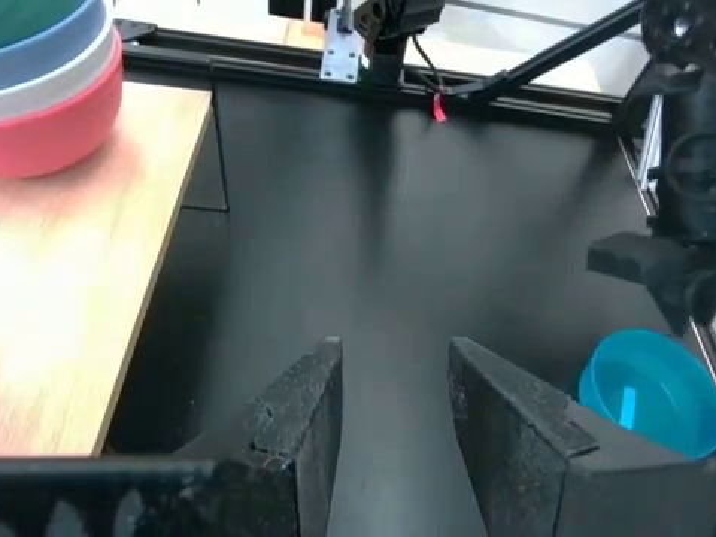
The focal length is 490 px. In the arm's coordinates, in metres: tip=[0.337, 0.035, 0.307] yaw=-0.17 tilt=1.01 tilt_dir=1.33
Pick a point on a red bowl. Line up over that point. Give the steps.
Red bowl: pixel (29, 146)
Where the gripper would land: below the picture
Error right in the picture ~ -0.195 m
Error up in the picture ~ 0.183 m
Picture right, in the arm's axes = (cos(yaw), sin(yaw)) = (cos(-0.17), sin(-0.17)) = (0.986, -0.169)
Picture up, in the arm's axes = (-sin(yaw), cos(yaw)) = (0.169, 0.986)
Move = error right * picture right + error up * picture up = -0.195 * (0.986, -0.169) + 0.183 * (0.169, 0.986) = (-0.161, 0.213) m
Goal = tip + move = (0.337, 0.035) + (-0.161, 0.213) = (0.176, 0.248) m
Length of the move = sqrt((-0.161)**2 + 0.213**2) = 0.267 m
Already lined up (within 0.02 m)? 0.267 >= 0.02, so no
